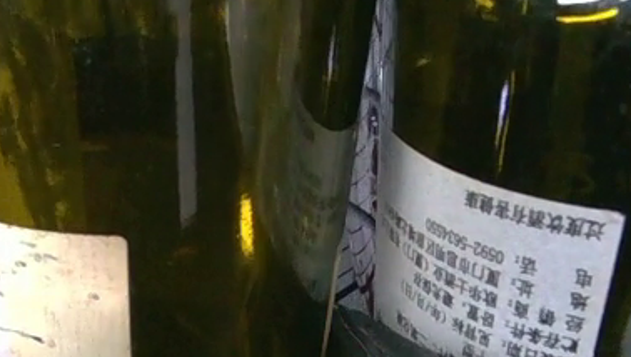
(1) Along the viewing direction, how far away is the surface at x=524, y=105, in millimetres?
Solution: 103 millimetres
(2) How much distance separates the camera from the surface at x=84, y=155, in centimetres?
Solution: 8.2 centimetres
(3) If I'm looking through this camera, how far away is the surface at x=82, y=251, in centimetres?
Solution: 8.6 centimetres
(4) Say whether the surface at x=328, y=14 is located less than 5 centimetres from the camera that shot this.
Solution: No
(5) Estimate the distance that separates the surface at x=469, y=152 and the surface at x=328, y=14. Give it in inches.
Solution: 1.2 inches
